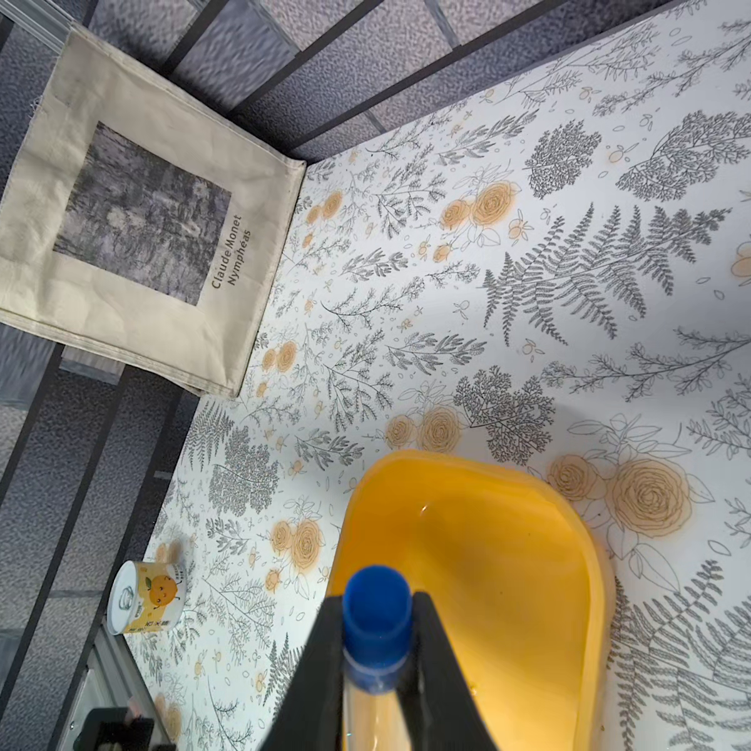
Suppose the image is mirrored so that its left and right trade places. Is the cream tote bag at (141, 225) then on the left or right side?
right
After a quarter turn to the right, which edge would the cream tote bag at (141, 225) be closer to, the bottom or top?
top
